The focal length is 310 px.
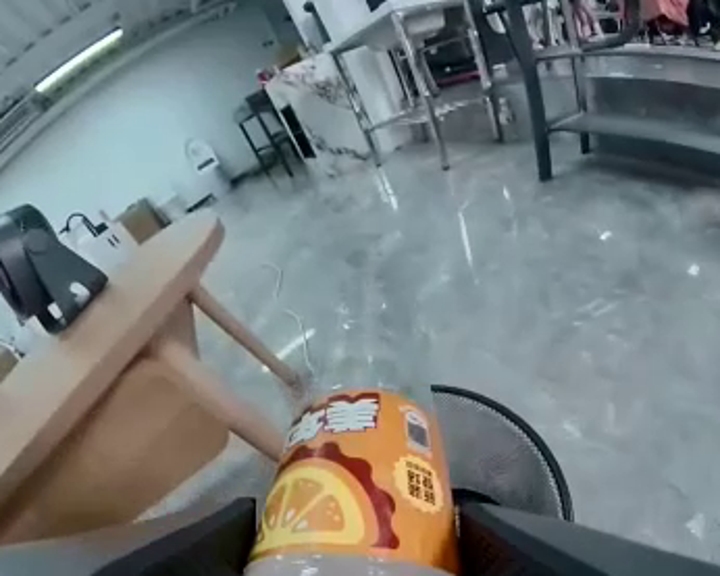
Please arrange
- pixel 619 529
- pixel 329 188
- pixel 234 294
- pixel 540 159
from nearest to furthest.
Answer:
pixel 619 529
pixel 540 159
pixel 234 294
pixel 329 188

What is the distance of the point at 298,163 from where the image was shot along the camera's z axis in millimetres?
3584

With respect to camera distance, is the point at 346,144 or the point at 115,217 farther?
the point at 115,217

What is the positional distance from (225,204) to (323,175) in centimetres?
181.2

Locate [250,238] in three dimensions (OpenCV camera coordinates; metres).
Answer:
(-0.679, -0.325, 1.950)

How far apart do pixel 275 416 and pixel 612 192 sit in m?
1.23

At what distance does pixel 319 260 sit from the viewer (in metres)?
1.25

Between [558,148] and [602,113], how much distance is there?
0.920ft

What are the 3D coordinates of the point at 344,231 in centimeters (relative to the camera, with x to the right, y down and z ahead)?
(-6.7, -24.5, 138.3)

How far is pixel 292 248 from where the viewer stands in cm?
149.2

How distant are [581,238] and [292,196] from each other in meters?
1.99

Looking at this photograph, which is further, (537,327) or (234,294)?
(234,294)

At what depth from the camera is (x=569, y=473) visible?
1.186 feet

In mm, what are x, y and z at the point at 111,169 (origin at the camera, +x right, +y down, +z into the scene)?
(-3735, -1972, 4103)

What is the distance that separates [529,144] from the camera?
4.763 ft

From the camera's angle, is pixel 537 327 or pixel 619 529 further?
pixel 537 327

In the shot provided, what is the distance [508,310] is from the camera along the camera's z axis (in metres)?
0.67

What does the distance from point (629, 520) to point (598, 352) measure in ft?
1.01

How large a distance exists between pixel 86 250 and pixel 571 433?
2.67 metres

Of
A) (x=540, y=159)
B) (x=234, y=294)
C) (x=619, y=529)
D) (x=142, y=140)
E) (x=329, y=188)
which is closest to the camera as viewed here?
(x=619, y=529)

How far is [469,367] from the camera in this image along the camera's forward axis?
0.59 m

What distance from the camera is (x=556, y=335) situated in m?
0.57

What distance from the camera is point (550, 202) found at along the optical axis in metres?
0.97
